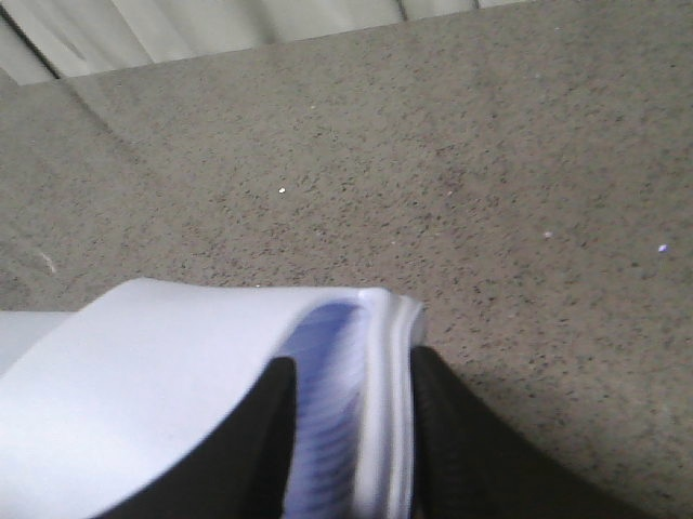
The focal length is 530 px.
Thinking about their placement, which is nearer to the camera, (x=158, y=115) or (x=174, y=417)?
(x=174, y=417)

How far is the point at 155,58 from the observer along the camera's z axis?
0.696 m

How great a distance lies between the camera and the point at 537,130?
14.31 inches

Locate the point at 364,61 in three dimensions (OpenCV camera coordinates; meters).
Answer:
(0.013, -0.180, 0.510)

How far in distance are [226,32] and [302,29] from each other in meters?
0.097

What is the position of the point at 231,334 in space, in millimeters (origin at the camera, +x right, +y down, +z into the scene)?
(-40, 29, 176)

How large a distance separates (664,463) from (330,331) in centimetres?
15.9

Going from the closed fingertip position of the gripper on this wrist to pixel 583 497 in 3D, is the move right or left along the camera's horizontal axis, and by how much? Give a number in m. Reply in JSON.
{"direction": "right", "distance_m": 0.027}

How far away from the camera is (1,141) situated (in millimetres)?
738

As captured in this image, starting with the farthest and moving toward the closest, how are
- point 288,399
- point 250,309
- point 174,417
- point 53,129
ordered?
point 53,129
point 250,309
point 174,417
point 288,399

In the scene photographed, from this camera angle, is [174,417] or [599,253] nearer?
[174,417]

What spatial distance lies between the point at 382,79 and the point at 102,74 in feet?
1.578

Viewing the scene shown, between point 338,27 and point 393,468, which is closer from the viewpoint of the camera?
point 393,468

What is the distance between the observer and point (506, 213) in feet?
1.077

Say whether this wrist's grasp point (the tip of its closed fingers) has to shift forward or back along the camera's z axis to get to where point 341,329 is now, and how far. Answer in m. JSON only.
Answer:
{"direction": "forward", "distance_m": 0.036}

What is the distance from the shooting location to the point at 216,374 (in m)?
0.166

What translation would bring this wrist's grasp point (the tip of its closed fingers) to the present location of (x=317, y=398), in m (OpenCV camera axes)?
(-0.009, 0.008, 0.024)

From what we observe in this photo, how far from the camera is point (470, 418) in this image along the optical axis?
0.084m

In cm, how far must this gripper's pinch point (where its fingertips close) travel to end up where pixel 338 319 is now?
4.0

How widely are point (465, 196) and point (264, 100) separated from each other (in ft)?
0.892

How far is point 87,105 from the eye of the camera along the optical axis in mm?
703

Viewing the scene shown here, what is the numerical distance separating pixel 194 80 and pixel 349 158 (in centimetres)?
30.1

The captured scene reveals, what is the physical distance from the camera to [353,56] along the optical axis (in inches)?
20.60

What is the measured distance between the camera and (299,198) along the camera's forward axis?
41.4 centimetres

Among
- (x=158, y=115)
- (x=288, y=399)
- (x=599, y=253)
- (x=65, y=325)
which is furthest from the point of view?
(x=158, y=115)

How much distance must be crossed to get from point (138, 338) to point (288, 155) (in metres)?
0.293

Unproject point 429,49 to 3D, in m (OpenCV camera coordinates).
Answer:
(0.071, -0.180, 0.480)
